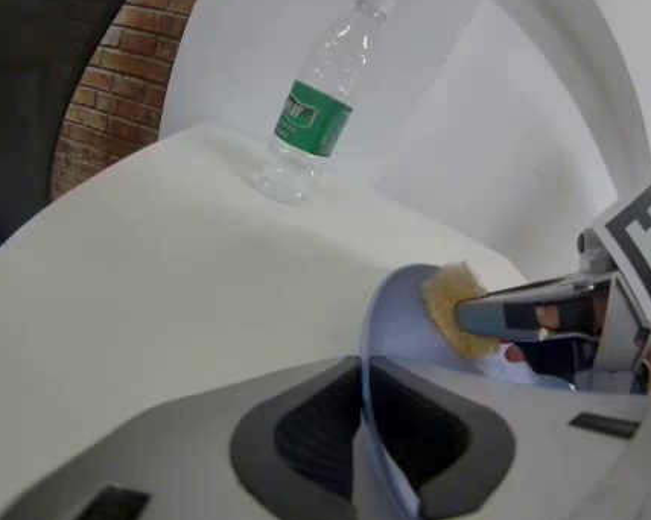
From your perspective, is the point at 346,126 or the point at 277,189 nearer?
the point at 277,189

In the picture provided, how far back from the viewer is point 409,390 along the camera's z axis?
0.246 feet

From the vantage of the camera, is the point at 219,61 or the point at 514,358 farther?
the point at 219,61

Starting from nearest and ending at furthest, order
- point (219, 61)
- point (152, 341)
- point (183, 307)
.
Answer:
point (152, 341), point (183, 307), point (219, 61)

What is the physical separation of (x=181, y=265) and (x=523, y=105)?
83.6 cm

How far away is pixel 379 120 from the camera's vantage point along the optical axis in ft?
1.097

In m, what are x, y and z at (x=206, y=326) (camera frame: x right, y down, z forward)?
(-0.066, 0.037, 0.118)

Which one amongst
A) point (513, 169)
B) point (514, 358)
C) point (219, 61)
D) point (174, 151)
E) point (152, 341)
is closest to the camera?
point (152, 341)

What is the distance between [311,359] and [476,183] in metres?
0.722

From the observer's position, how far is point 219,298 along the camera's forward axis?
0.439 feet

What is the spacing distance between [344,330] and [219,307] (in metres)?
0.084

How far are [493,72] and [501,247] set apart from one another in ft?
2.136

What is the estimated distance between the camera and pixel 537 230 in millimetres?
722

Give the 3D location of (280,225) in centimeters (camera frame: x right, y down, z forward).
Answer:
(-4.3, -3.3, 21.7)

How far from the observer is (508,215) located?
67.0cm

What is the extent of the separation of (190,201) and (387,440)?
0.215m

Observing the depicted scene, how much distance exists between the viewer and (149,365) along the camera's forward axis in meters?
0.090

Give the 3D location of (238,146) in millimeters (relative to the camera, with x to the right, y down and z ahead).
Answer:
(-132, -165, 306)

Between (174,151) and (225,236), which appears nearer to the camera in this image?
(225,236)

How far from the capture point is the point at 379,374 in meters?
0.093

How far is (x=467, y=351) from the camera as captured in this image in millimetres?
172

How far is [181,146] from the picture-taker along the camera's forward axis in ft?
0.777
